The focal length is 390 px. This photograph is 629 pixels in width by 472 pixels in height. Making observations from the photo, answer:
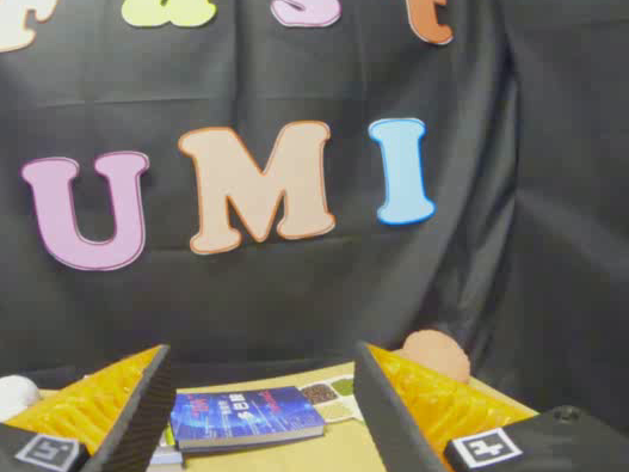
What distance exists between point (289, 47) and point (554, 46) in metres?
0.79

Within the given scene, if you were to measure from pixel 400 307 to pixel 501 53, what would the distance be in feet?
3.11

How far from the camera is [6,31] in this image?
25.37 inches

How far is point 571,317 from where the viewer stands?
91.1 cm

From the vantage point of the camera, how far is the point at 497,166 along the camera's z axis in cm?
107.3

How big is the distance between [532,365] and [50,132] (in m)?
1.51

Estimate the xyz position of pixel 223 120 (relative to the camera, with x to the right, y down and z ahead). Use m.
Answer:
(-0.213, -0.314, 0.874)

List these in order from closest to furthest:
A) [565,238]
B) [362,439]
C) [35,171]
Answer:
[362,439], [35,171], [565,238]

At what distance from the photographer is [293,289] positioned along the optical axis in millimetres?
979

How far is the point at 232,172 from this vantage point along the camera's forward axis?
2.935 feet

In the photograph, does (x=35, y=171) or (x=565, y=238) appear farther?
(x=565, y=238)

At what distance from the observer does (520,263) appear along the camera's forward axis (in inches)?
42.46

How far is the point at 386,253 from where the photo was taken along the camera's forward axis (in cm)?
104.8

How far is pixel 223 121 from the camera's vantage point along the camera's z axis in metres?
0.88

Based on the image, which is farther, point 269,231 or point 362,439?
point 269,231

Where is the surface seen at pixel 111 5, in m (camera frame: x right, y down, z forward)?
(-0.512, -0.673, 0.738)

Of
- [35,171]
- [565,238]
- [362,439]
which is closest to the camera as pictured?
[362,439]

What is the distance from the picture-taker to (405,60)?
1.01m

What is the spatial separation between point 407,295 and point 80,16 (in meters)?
1.23

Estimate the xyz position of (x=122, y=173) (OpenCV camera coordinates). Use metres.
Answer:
(-0.443, -0.159, 0.817)

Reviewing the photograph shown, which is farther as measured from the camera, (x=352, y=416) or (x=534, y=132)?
(x=534, y=132)

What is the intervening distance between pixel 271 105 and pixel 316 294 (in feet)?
1.83

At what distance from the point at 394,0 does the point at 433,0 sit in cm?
15.9
